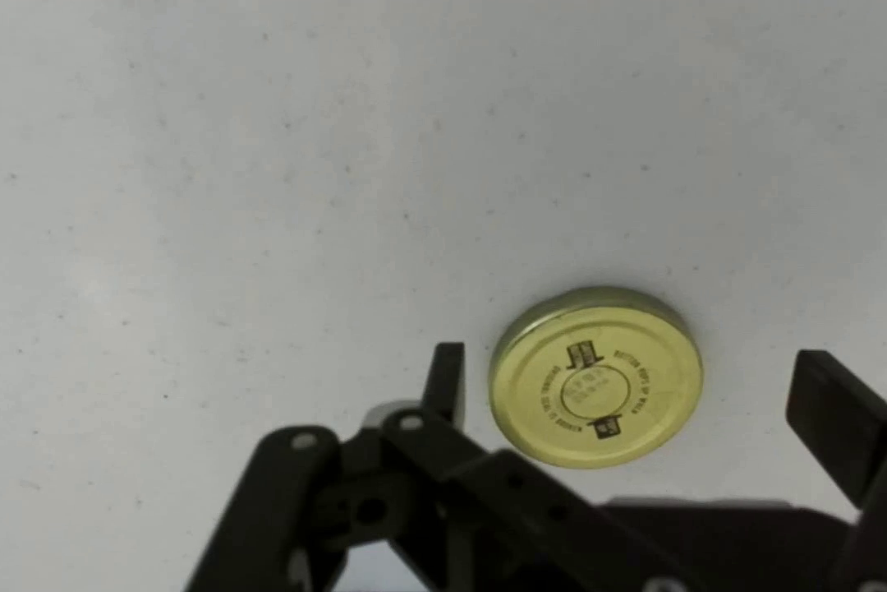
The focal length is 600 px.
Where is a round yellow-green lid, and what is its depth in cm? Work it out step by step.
Position in the image: (596, 372)
Endpoints: (495, 416), (691, 340)
Span in pixels = sqrt((691 - 495)^2 + (416 - 340)^2) = 210 px
Physical span ≈ 6.5 cm
Distance = focal length * physical span / span in pixels = 600 * 6.5 / 210 = 18.6 cm
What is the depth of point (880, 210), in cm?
16.9
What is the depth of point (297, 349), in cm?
18.2
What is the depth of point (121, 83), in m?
0.139
